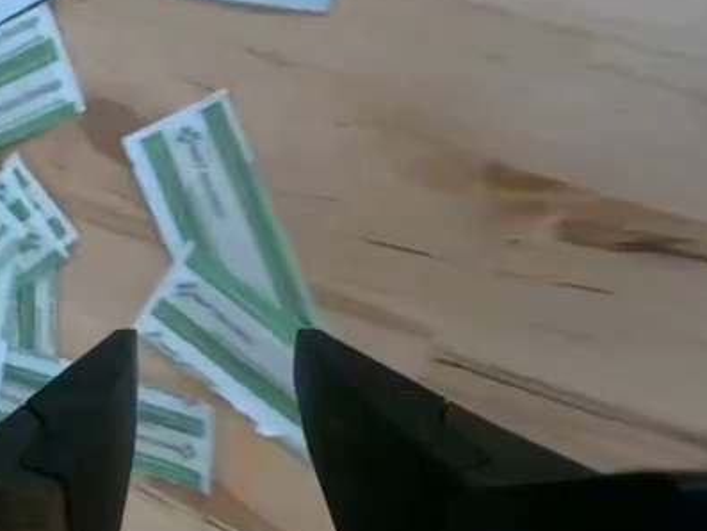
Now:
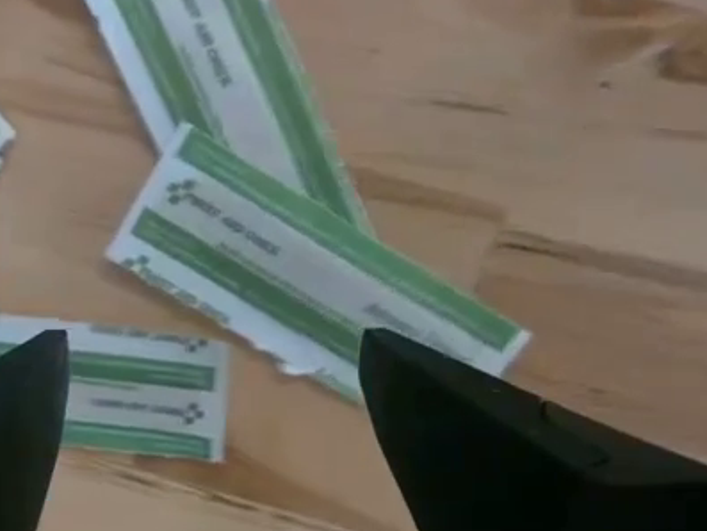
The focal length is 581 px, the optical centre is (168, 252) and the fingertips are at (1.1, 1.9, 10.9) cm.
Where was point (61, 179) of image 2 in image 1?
[106, 270]
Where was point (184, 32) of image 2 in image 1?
[192, 178]
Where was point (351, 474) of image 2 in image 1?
[307, 521]
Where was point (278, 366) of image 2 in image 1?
[253, 427]
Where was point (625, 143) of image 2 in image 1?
[533, 290]
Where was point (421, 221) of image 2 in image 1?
[366, 332]
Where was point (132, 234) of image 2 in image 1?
[152, 315]
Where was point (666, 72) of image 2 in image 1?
[566, 237]
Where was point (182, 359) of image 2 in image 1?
[182, 410]
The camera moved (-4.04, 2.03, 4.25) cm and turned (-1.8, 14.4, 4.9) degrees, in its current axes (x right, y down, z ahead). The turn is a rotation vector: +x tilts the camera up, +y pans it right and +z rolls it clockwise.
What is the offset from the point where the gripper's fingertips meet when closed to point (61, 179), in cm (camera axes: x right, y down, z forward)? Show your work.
In image 1: (106, 270)
Lens distortion: small
Without the rotation = (106, 270) rotated by (1.8, -14.4, -4.9) degrees = (-48, 264)
Parallax in x = -48 − 61 = -109 px
Pixels from centre = -48 − 168 = -216 px
Depth = (focal length × move right − pixels from centre × move ahead) ÷ parallax = (581 × (-4.04) − (-216) × 4.25) ÷ (-109) = (-2347.24 − (-918)) ÷ (-109) = -1429.24 ÷ (-109) = 13.1 cm
Right of the camera = (x − centre x) × depth ÷ focal length = (61 − 168) × 13.1 ÷ 581 = -2.4 cm
Down from the camera = (y − centre y) × depth ÷ focal length = (179 − 252) × 13.1 ÷ 581 = -1.6 cm
From the fingertips = (right, down, depth) − fingertips = (-2.4, -1.6, 13.1) − (1.1, 1.9, 10.9) = (-3.5, -3.5, 2.2) cm
Would closing now pinch that exact spot? no
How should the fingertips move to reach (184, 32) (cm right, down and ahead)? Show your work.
In image 1: (192, 178)
Lens distortion: small
Without the rotation = (192, 178) rotated by (1.8, -14.4, -4.9) degrees = (37, 162)
Parallax in x = 37 − 184 = -147 px
Pixels from centre = 37 − 168 = -131 px
Depth = (focal length × move right − pixels from centre × move ahead) ÷ parallax = (581 × (-4.04) − (-131) × 4.25) ÷ (-147) = (-2347.24 − (-556.75)) ÷ (-147) = -1790.49 ÷ (-147) = 12.2 cm
Right of the camera = (x − centre x) × depth ÷ focal length = (184 − 168) × 12.2 ÷ 581 = 0.3 cm
Down from the camera = (y − centre y) × depth ÷ focal length = (32 − 252) × 12.2 ÷ 581 = -4.6 cm
From the fingertips = (right, down, depth) − fingertips = (0.3, -4.6, 12.2) − (1.1, 1.9, 10.9) = (-0.8, -6.5, 1.3) cm
Would closing now pinch that exact spot? no
